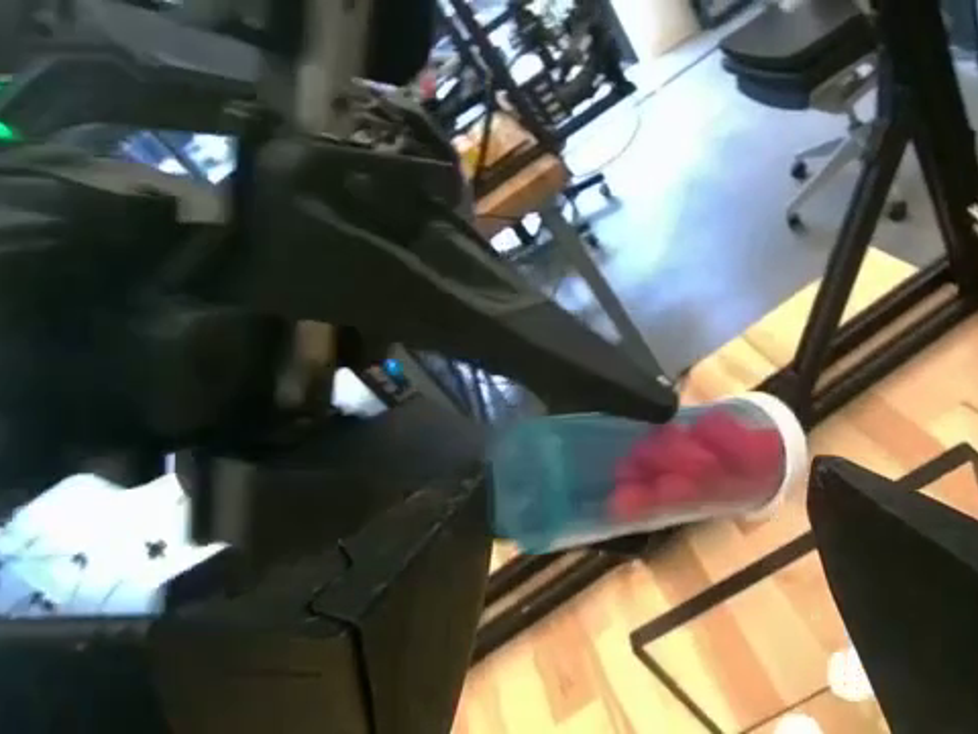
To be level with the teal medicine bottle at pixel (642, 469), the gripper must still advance 0.005m.
